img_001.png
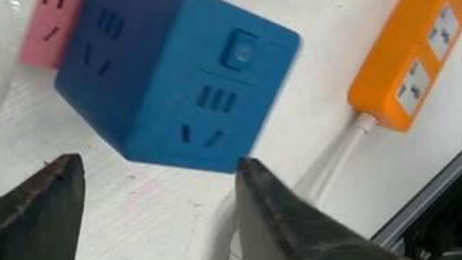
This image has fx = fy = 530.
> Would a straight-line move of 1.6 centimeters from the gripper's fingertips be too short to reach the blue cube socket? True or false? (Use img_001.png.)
true
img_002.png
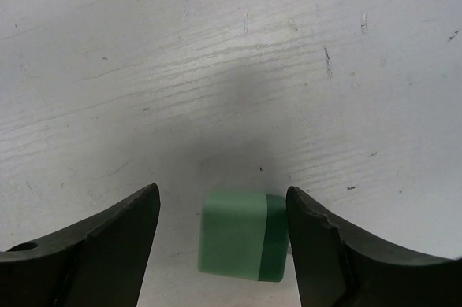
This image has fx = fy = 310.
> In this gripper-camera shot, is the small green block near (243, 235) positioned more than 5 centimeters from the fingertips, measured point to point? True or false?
false
